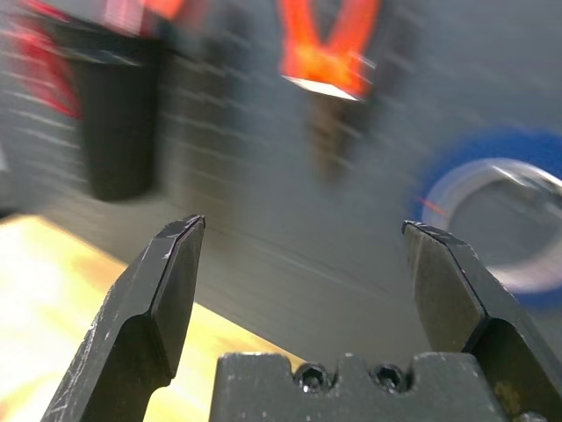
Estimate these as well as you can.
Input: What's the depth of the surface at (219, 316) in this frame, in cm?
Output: 42.9 centimeters
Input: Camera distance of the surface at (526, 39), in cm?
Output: 17.6 centimeters
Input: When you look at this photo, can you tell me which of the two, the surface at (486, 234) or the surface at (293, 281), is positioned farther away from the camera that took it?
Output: the surface at (293, 281)
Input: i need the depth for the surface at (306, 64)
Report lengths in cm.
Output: 20.5 centimeters
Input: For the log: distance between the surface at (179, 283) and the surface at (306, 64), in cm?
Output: 15.6 centimeters
